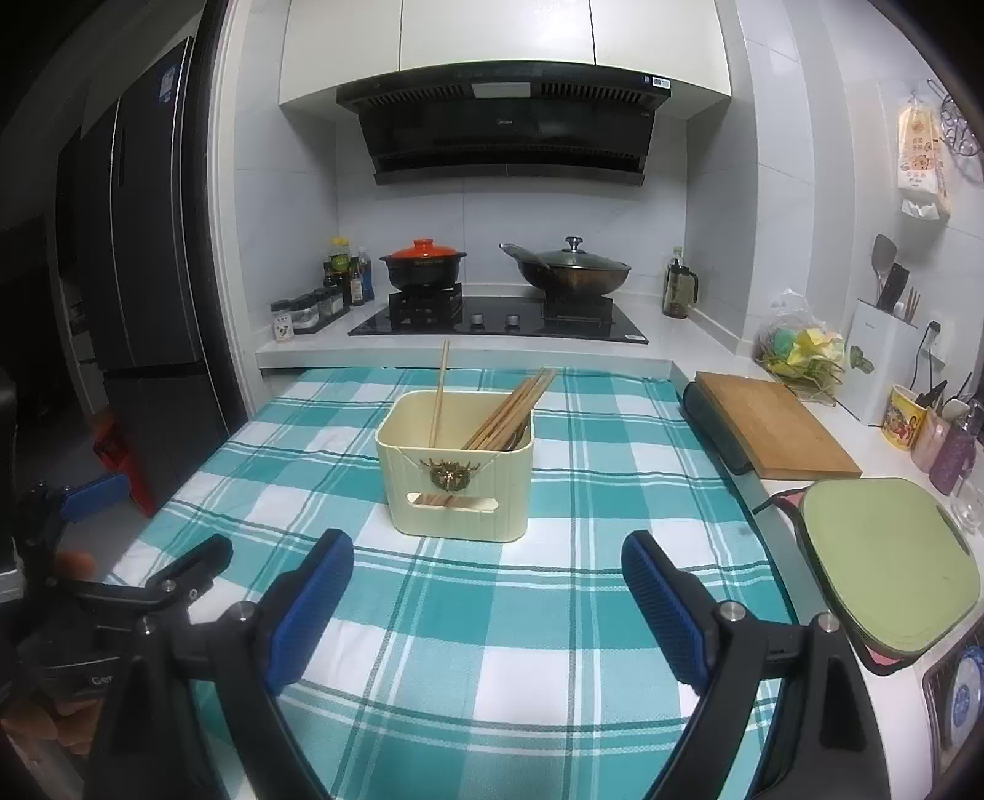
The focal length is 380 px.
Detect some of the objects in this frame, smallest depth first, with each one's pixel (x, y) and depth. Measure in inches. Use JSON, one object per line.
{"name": "cream plastic basket", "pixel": [493, 488], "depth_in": 14.7}
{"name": "wooden cutting board", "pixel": [781, 439], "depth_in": 17.0}
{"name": "black wok with lid", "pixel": [571, 270], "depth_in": 33.5}
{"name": "black gas stove", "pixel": [449, 311], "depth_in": 40.0}

